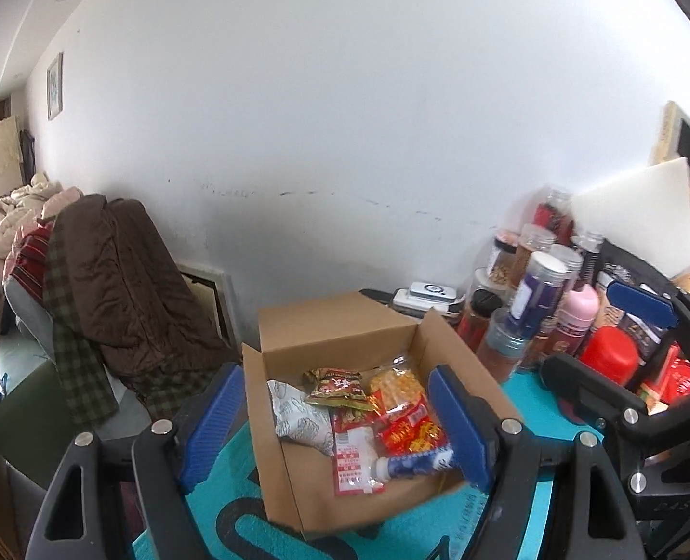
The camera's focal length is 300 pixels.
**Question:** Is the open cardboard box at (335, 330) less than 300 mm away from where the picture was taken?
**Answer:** No.

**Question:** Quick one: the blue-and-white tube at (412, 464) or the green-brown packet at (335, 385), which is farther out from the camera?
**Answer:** The green-brown packet.

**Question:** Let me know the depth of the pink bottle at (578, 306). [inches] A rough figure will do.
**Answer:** Around 15 in.

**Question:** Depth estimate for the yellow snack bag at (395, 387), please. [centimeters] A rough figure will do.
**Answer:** Around 39 cm.

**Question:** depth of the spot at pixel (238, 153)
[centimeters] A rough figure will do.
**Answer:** Around 64 cm.

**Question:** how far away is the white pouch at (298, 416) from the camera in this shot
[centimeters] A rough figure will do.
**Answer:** Around 30 cm.

